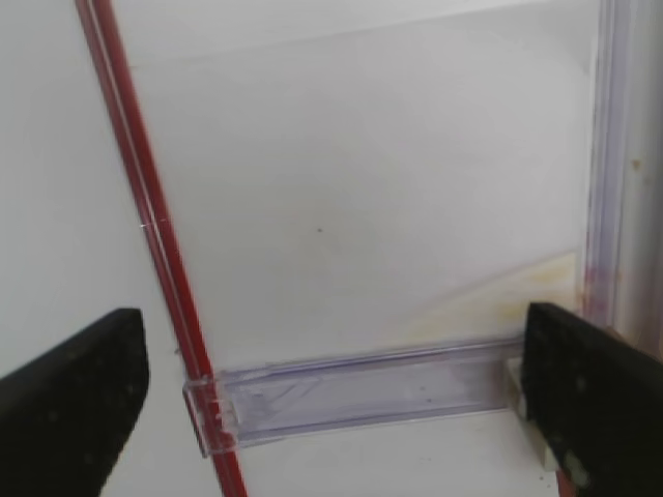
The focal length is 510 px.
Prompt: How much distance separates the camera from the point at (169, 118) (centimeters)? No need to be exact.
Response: 18

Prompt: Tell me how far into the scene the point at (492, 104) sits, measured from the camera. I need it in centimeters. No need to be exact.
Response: 18

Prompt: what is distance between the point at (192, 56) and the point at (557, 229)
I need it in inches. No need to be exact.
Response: 6

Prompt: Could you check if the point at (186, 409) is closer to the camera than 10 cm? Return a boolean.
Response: false

